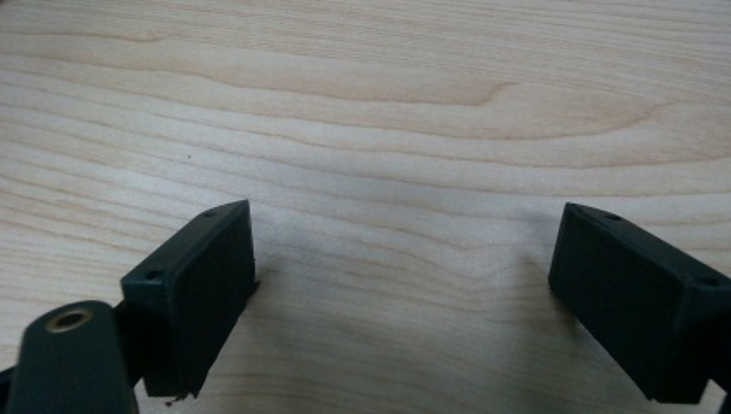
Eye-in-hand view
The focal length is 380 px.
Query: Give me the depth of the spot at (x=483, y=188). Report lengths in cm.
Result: 11.4 centimetres
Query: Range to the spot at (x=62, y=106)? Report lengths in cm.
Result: 13.1 centimetres
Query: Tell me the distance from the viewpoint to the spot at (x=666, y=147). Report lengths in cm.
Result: 12.0 centimetres
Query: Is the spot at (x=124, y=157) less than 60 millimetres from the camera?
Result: nope
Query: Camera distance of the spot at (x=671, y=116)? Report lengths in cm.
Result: 12.6 centimetres
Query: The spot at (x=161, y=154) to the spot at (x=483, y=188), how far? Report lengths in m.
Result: 0.103 metres
